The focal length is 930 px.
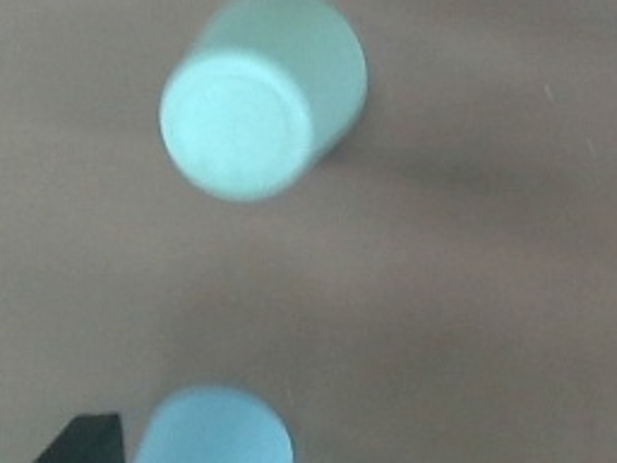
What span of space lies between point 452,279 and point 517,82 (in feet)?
0.34

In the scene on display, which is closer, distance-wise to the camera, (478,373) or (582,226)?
(582,226)

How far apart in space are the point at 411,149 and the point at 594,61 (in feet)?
0.30

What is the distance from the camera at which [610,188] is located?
16.24 inches

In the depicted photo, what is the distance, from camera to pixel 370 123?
1.381ft

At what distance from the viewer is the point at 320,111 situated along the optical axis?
35.0 cm

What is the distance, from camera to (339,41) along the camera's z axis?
1.271 ft

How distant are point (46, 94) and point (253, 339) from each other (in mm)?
152

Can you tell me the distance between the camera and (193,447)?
46.7 cm

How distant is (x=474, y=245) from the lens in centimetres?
43.7

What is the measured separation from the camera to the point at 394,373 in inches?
18.67

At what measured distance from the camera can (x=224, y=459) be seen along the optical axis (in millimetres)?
464

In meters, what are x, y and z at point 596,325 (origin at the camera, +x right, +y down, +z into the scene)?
(0.139, 0.046, 0.443)

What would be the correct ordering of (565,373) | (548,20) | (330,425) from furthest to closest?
(330,425) → (565,373) → (548,20)

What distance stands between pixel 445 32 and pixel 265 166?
0.357 feet

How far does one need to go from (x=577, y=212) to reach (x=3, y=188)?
270 millimetres

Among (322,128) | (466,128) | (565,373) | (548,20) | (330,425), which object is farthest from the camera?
(330,425)

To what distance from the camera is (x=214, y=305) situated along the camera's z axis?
0.48 metres

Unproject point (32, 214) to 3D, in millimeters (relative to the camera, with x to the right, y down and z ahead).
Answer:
(-129, -10, 471)

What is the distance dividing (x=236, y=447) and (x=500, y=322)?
13.9 centimetres

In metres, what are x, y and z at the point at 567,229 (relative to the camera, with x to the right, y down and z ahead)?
(0.120, 0.000, 0.425)

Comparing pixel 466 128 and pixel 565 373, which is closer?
pixel 466 128

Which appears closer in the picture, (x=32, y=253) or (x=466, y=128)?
(x=466, y=128)
